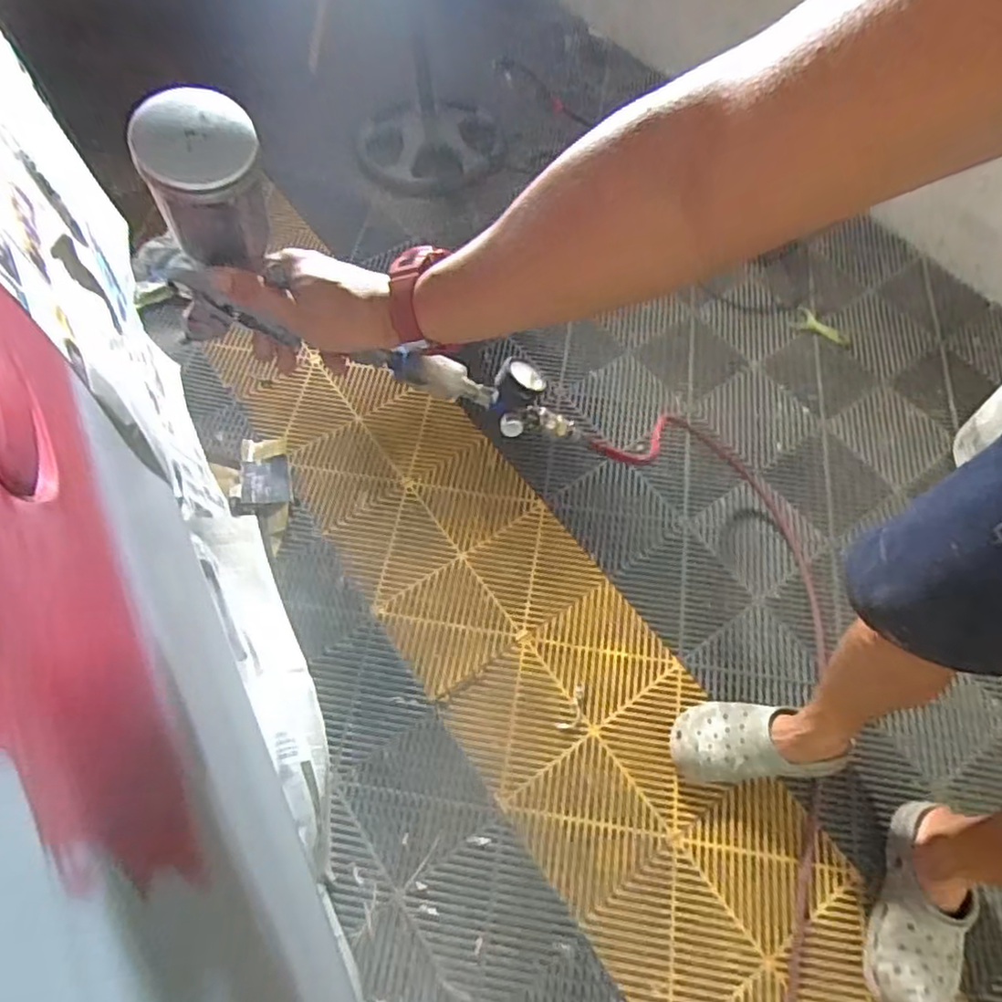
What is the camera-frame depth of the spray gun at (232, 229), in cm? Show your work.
Edge pixels: (169, 87), (562, 435)
True size across the view ≈ 45.8 cm
Apparent size = √((562 − 169)² + (435 − 87)²) = 525 px
Focal length ≈ 660 px
Distance = focal length × true size / apparent size = 660 × 45.8 / 525 = 57.6 cm
